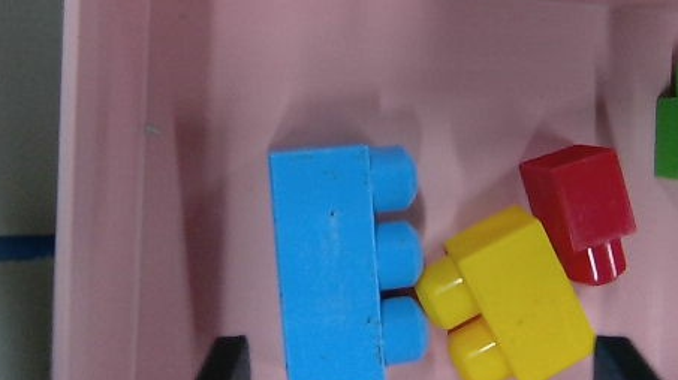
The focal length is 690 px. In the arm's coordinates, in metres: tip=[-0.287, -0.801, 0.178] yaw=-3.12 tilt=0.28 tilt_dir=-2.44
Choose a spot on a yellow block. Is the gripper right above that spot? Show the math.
Yellow block: pixel (500, 271)
Going straight down, the gripper lands at: (341, 271)
Error right in the picture ≈ 0.069 m
Error up in the picture ≈ -0.003 m
Picture right, in the arm's axes = (cos(yaw), sin(yaw)) = (cos(-3.12), sin(-3.12)) = (-1.000, -0.022)
Picture up, in the arm's axes = (-sin(yaw), cos(yaw)) = (0.022, -1.000)
Move = error right × picture right + error up × picture up = 0.069 × (-1.000, -0.022) + (-0.003) × (0.022, -1.000) = (-0.069, 0.001) m
Goal = tip + move = (-0.287, -0.801) + (-0.069, 0.001) = (-0.356, -0.800) m
Length of the move = √((-0.069)² + 0.001²) = 0.069 m
Lined up (within 0.02 m)? 0.069 ≥ 0.02, so no
